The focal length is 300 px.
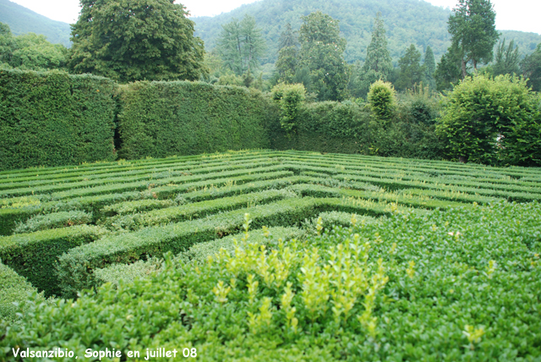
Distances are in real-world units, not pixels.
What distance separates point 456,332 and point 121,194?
717cm

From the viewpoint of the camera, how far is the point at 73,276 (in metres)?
4.16

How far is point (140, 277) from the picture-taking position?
3.74m

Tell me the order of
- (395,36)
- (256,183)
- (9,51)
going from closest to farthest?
(256,183)
(9,51)
(395,36)

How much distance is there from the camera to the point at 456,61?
35.6m

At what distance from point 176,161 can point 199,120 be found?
15.1ft

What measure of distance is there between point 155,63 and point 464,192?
62.7 feet

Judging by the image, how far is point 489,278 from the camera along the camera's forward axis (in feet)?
8.59

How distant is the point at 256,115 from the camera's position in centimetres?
2114

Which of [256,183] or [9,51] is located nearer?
[256,183]

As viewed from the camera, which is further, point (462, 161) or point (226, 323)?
point (462, 161)

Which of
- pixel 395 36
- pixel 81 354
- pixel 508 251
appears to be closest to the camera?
pixel 81 354

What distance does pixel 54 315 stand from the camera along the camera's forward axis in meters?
2.26

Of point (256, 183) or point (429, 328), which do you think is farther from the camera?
point (256, 183)

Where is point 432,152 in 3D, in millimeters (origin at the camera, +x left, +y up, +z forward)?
(-8729, 1527, 16016)

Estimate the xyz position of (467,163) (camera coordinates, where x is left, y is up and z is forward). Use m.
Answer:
(-9.09, 0.80, 13.74)

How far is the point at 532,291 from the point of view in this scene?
240 cm

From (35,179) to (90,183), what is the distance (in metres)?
2.38

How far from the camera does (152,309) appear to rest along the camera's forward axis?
95.2 inches

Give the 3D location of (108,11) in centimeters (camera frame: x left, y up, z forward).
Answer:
(950, 995, 1744)

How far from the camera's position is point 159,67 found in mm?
19562

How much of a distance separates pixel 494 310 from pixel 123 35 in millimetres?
21322

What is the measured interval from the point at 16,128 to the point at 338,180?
12.7 meters
